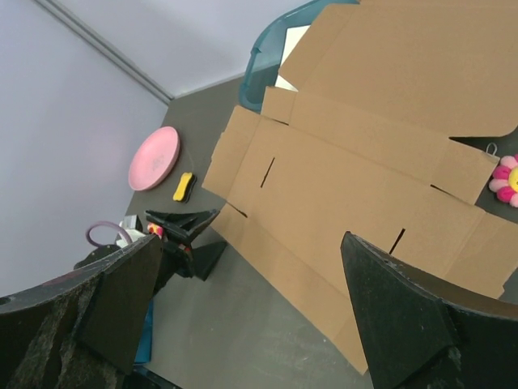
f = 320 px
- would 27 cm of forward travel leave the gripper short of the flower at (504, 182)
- nope
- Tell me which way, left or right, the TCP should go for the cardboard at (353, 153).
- right
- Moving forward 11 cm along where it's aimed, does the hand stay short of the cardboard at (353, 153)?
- yep
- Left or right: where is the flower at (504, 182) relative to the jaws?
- right
